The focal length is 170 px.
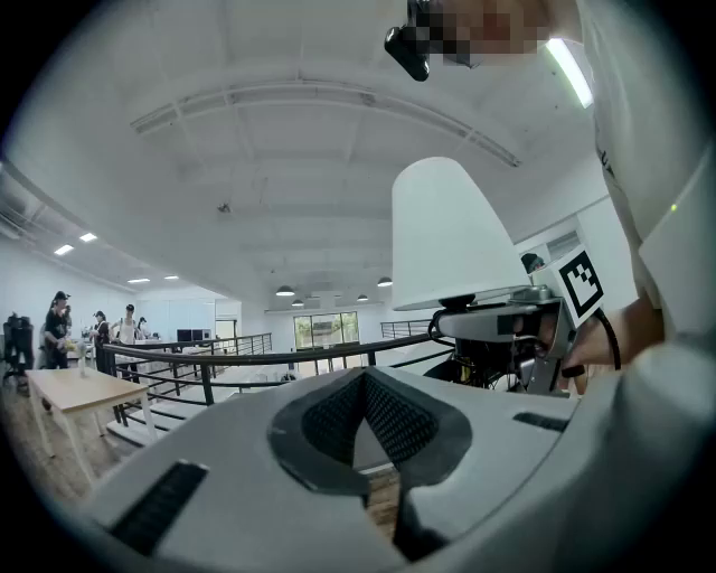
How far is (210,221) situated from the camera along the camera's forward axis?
9.861 feet

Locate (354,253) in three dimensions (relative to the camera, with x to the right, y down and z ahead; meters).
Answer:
(-0.189, -1.131, 5.823)

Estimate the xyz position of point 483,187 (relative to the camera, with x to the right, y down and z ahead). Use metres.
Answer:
(2.794, -2.215, 2.976)

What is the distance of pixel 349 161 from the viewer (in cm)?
246.5

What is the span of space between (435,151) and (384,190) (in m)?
1.249

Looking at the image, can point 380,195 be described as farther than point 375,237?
No

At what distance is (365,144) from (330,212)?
1777mm

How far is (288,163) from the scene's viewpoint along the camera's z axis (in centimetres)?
232.4

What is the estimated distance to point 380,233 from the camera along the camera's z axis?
187.73 inches

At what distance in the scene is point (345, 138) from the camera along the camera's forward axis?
2.040m

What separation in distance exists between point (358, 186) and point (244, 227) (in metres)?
2.961

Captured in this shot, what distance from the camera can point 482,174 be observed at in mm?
2619

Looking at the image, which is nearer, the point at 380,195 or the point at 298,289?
the point at 380,195

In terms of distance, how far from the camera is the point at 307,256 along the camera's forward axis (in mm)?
5565

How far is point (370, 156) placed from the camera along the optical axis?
7.835ft

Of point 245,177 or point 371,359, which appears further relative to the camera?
point 245,177

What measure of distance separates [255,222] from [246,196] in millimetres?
875

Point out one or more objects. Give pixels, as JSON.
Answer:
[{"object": "shade", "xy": [448, 236]}]
